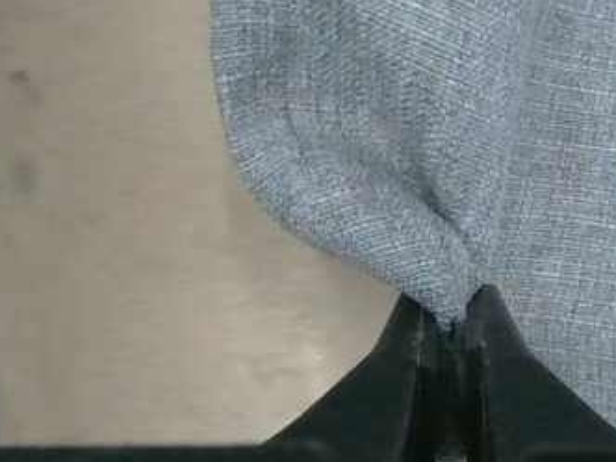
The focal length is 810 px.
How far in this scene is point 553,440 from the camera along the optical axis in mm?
76

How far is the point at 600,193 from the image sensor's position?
149 mm

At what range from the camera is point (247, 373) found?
183 mm

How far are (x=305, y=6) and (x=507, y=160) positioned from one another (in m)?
0.04

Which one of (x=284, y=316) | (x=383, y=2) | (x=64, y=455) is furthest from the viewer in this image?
(x=284, y=316)

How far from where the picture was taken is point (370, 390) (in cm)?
9.4

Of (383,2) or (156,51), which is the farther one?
(156,51)

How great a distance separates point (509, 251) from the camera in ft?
0.50

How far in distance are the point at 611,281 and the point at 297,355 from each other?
2.74 inches

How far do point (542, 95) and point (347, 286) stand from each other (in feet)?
0.19

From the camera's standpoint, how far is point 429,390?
3.80 inches

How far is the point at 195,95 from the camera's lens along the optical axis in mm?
185

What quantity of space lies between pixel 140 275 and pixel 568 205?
9.6cm

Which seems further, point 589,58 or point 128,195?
point 128,195

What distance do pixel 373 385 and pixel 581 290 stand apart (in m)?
0.07

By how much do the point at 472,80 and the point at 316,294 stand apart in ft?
0.20

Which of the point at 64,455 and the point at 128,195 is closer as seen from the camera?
the point at 64,455

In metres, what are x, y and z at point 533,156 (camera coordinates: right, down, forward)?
(0.044, -0.014, 0.152)

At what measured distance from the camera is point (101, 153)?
192mm

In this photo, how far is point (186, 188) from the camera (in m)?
0.19

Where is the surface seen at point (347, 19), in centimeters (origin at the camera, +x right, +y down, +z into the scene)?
(0.7, -3.7, 14.0)

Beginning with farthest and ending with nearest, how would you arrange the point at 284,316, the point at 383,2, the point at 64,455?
the point at 284,316
the point at 383,2
the point at 64,455

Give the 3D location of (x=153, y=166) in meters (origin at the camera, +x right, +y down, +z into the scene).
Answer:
(-0.033, -0.015, 0.188)
